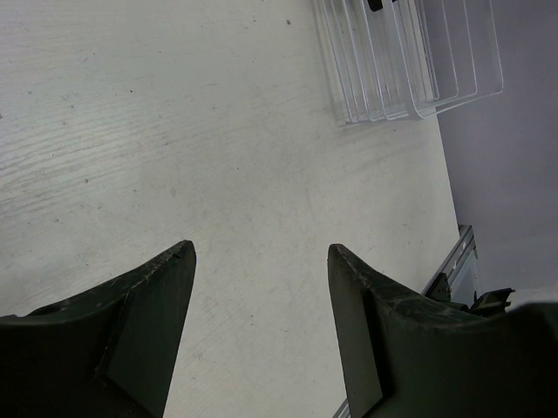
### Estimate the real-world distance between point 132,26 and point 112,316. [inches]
Looks like 10.8 inches.

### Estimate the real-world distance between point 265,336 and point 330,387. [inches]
Looks like 5.7 inches.

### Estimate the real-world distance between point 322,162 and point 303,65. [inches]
Looks like 4.7 inches.

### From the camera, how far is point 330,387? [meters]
It's about 0.441 meters away.

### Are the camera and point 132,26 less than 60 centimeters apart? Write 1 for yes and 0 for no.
1

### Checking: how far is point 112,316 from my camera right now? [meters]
Roughly 0.076 meters.

